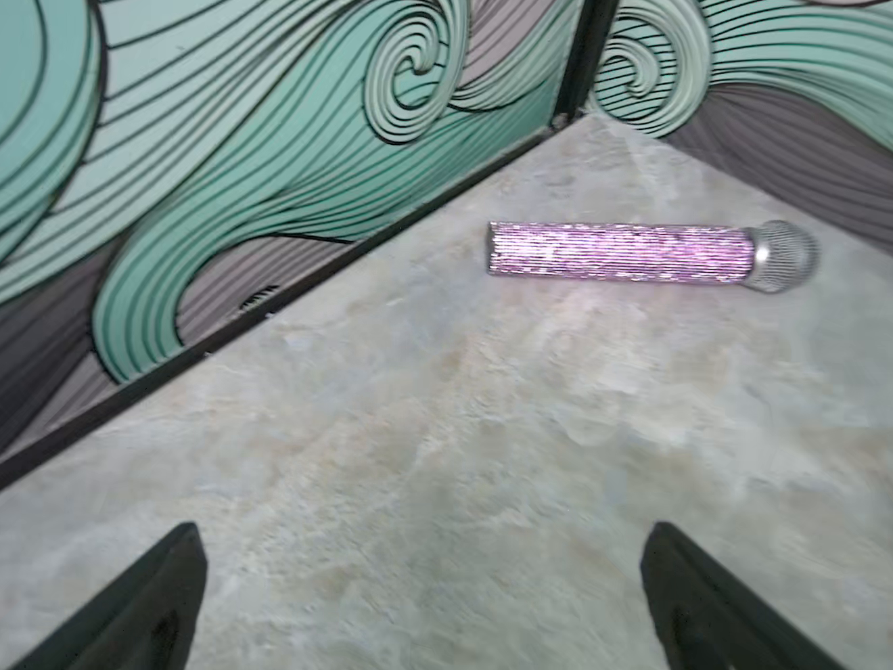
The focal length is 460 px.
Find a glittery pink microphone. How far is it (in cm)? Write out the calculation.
Location: (764, 257)
Edge pixels: (488, 256), (817, 256)
Apparent span = 817 - 488 = 329 px
True span ≈ 23.0 cm
Distance from the camera = focal length * true span / apparent span = 460 * 23.0 / 329 = 32.2 cm
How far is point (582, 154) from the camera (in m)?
0.460
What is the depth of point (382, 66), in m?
0.335
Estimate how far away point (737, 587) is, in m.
0.074
